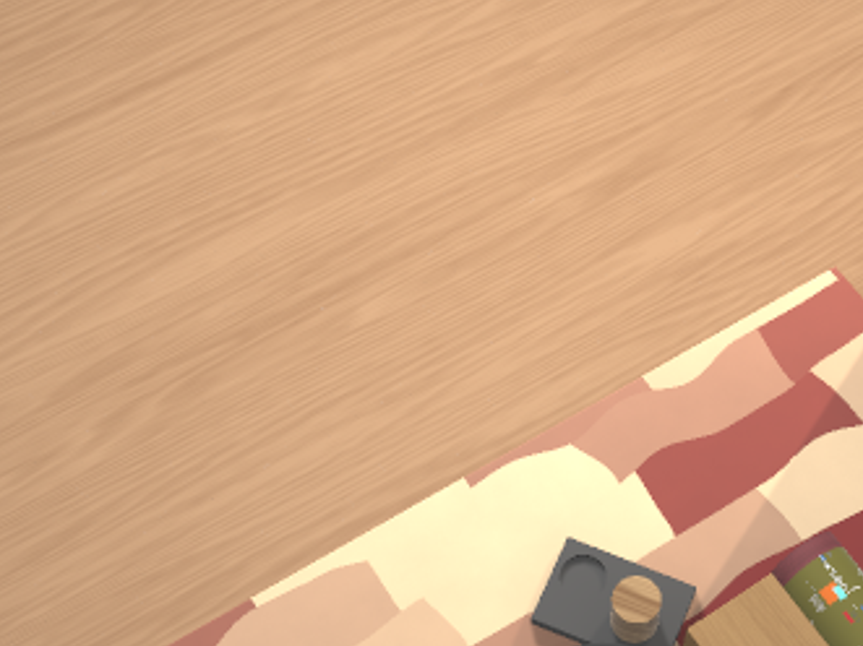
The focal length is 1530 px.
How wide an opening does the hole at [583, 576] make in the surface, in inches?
1.5

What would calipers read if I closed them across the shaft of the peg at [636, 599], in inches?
1.5

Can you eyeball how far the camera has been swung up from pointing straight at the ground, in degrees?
31

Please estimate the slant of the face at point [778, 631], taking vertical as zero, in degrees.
90

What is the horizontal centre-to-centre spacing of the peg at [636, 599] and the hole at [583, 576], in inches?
2.1

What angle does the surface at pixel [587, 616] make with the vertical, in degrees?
90

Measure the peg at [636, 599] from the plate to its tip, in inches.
1.8

